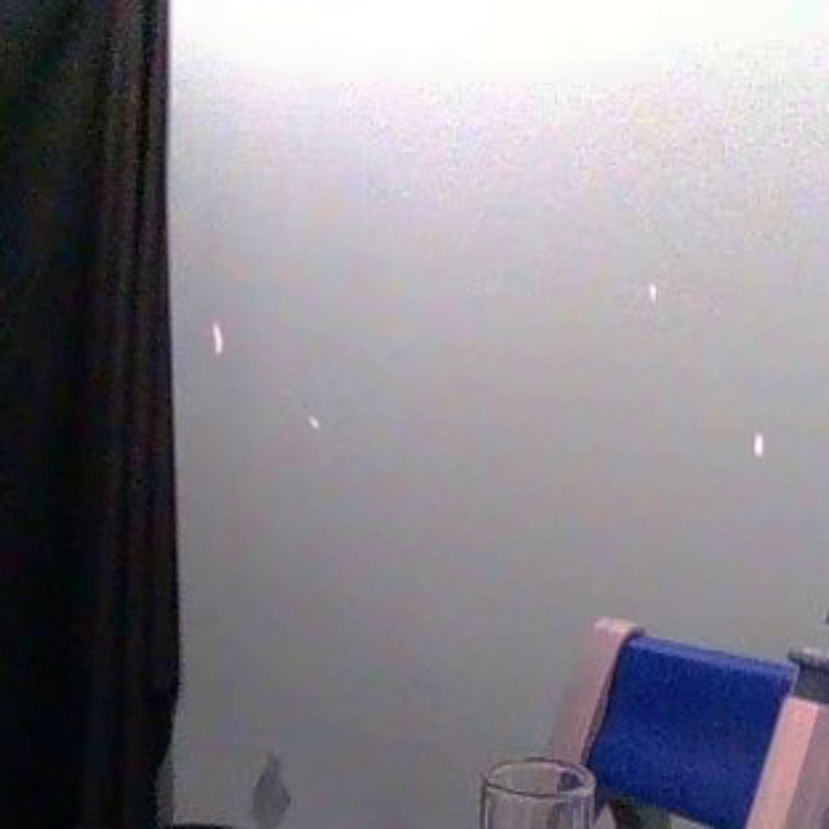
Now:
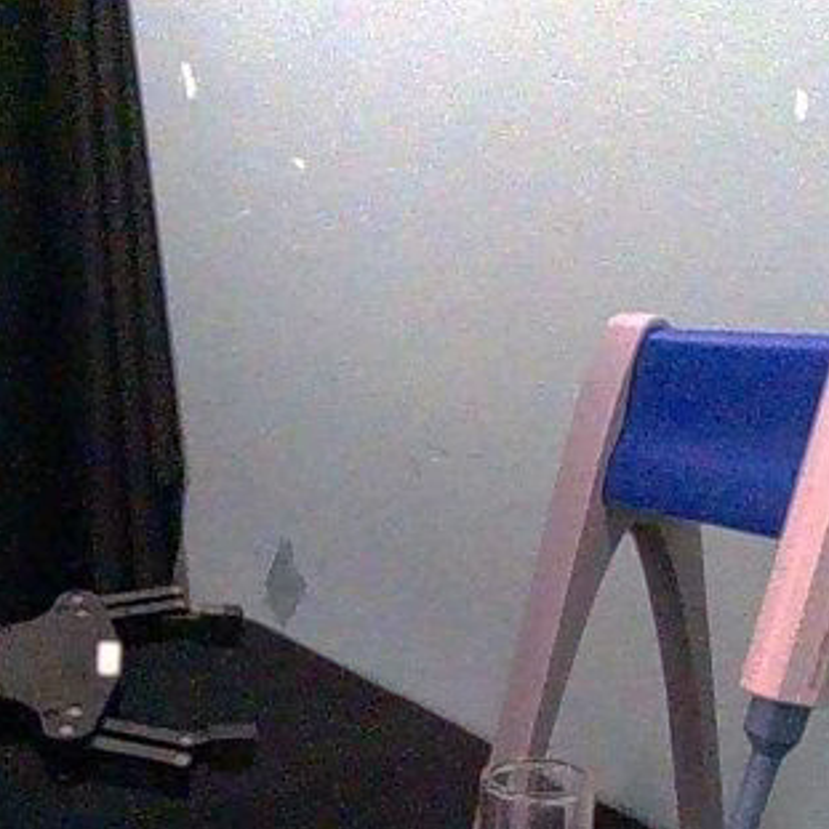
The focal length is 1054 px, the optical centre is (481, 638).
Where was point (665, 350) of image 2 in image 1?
[642, 656]
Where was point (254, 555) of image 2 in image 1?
[241, 767]
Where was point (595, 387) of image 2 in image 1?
[581, 680]
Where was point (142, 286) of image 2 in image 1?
[154, 511]
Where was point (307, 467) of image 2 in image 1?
[300, 692]
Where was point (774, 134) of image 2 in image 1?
[736, 466]
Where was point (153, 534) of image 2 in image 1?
[142, 739]
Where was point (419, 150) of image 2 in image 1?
[425, 431]
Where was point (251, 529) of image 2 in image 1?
[240, 742]
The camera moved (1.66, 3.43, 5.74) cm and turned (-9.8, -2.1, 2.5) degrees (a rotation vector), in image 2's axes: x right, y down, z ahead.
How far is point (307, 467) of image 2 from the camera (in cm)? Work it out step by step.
Same point in image 1: (300, 692)
Lens distortion: small
Without the rotation = (300, 692) rotated by (9.8, 2.1, -2.5) degrees = (337, 518)
Disparity in y = 518 - 467 = 51 px
Pixels from centre = 518 - 638 = -120 px
Depth = (focal length * move down - pixels from centre * move ahead) / disparity = (1054 * 3.43 - (-120) * 5.74) / 51 = (3615.22 - (-688.8)) / 51 = 4304.02 / 51 = 84.4 cm
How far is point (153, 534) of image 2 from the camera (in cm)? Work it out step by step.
Same point in image 1: (142, 739)
Lens distortion: small
Without the rotation = (142, 739) rotated by (9.8, 2.1, -2.5) degrees = (186, 572)
Disparity in y = 572 - 534 = 38 px
Pixels from centre = 572 - 638 = -66 px
Depth = (focal length * move down - pixels from centre * move ahead) / disparity = (1054 * 3.43 - (-66) * 5.74) / 38 = (3615.22 - (-378.84)) / 38 = 3994.06 / 38 = 105.1 cm
